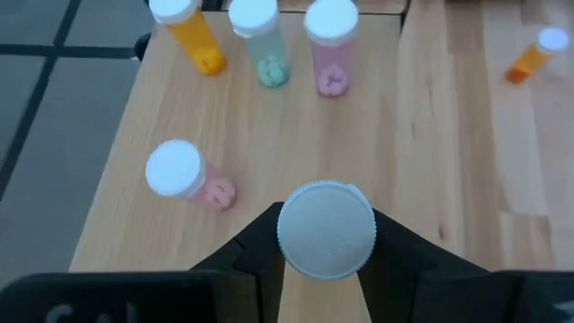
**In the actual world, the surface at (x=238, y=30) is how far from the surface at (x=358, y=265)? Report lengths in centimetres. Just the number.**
13.1

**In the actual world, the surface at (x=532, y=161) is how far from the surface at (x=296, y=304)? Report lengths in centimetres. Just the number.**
30.5

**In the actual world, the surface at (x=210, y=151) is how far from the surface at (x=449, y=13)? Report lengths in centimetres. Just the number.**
36.8

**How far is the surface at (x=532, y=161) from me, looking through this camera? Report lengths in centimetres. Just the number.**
30.7

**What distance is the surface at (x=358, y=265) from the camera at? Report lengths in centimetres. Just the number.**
7.8

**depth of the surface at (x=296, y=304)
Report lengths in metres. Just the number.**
0.162

